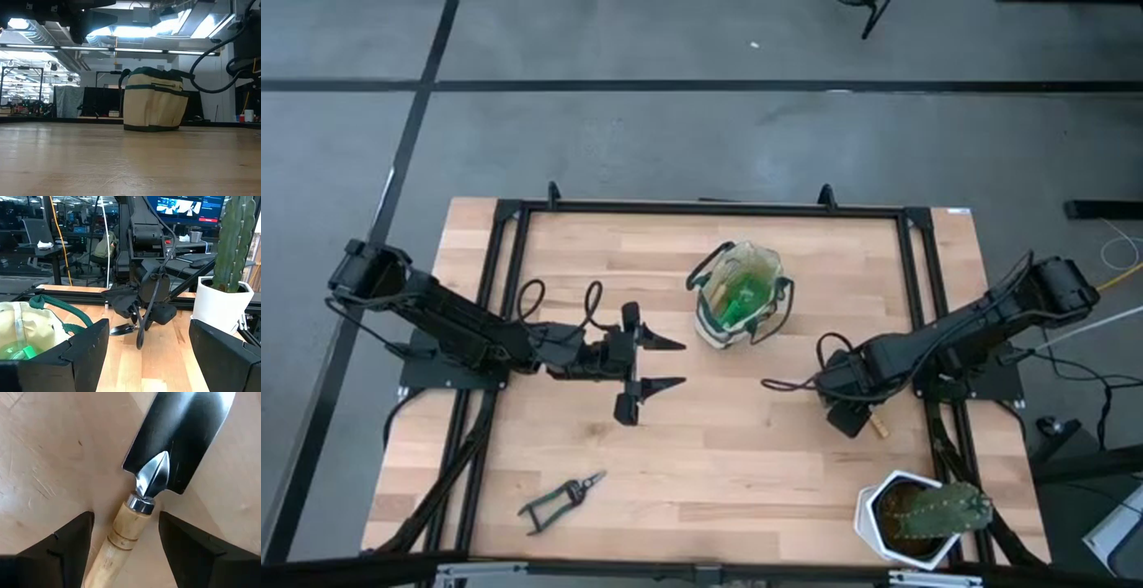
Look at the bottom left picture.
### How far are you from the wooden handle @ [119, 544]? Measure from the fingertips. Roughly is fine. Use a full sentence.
The distance separating the wooden handle @ [119, 544] from the fingertips is 0.02 m.

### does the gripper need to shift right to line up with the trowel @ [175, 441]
yep

